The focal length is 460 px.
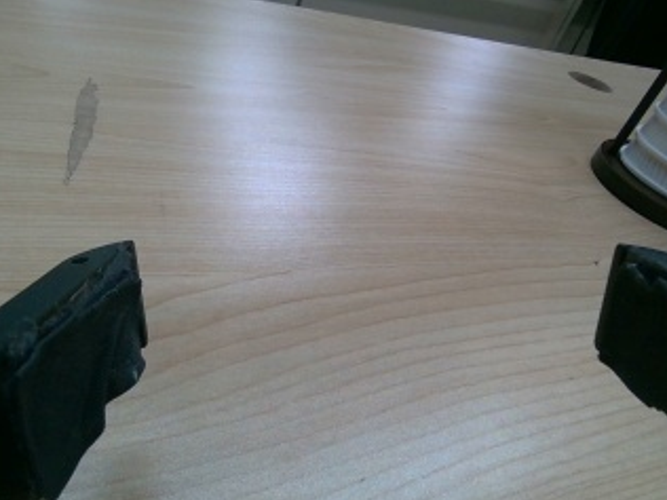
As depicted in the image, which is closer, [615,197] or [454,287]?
[454,287]

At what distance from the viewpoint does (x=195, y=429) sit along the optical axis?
11.8 cm

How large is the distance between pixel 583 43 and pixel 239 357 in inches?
78.94

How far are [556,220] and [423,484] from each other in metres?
0.177

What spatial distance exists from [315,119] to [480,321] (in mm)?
153

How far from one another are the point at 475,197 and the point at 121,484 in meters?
0.206

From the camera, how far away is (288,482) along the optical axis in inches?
4.50

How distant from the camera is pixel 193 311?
145 millimetres

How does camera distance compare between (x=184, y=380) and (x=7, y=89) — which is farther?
(x=7, y=89)

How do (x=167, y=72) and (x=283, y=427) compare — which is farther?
(x=167, y=72)

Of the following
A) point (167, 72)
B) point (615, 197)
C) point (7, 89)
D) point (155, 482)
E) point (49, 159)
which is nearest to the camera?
point (155, 482)

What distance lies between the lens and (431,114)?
1.034ft

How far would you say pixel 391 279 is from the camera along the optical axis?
0.180 metres

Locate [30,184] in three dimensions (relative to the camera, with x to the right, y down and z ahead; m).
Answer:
(-0.114, -0.025, 0.169)

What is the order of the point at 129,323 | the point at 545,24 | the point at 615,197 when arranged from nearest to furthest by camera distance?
1. the point at 129,323
2. the point at 615,197
3. the point at 545,24

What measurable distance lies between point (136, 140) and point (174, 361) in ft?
0.395

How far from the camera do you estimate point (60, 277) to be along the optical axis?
7.1 centimetres

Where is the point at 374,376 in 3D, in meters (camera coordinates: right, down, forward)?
(0.013, 0.040, 0.145)

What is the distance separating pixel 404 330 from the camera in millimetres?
162

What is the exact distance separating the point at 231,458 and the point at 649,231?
0.266 m

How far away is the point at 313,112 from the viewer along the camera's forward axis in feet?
0.891

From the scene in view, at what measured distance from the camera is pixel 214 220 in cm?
18.0

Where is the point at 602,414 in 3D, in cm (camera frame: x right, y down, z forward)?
(9.1, 5.6, 15.6)
